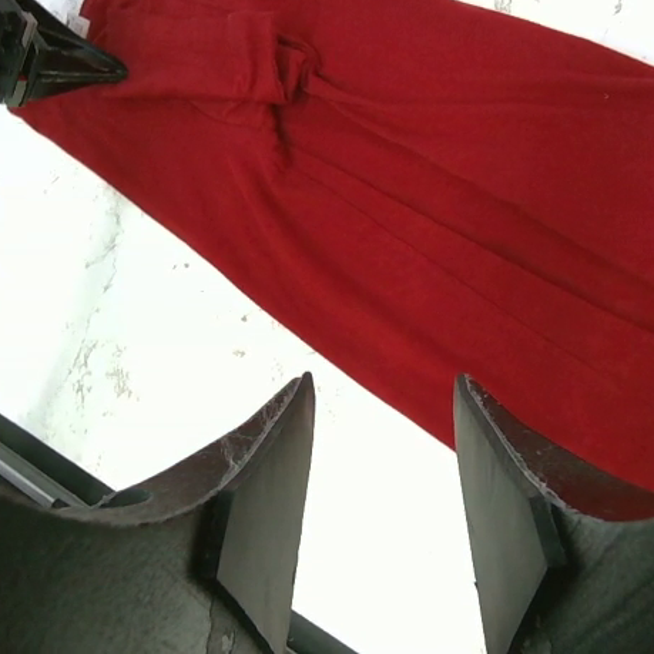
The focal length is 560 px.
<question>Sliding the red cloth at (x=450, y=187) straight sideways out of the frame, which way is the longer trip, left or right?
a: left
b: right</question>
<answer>a</answer>
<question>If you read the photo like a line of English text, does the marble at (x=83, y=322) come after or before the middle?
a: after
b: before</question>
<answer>b</answer>
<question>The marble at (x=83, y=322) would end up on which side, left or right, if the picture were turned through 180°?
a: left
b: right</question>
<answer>b</answer>
